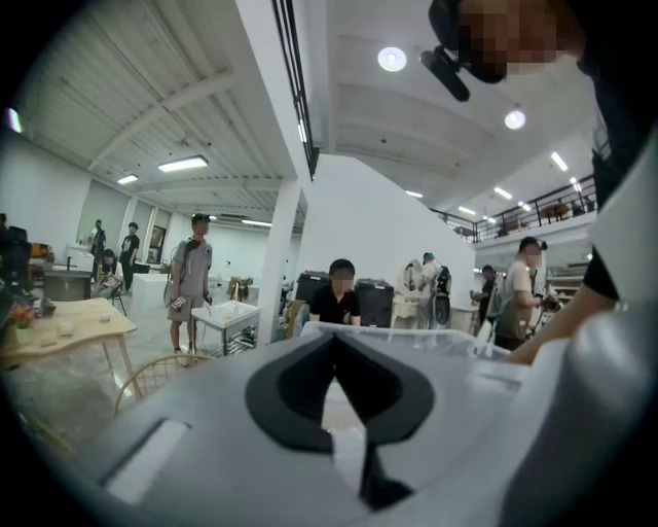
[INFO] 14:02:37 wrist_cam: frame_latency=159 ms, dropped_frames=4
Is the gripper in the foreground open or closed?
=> The gripper looks partly open, with a gap between its dark jaws.
Distance, pixel (432,349) to the hall at (190,278)?
=> 221cm
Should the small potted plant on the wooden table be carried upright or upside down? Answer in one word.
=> Upright
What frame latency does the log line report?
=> The log line reports a frame latency of 159 ms.
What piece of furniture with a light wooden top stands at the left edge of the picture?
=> A table
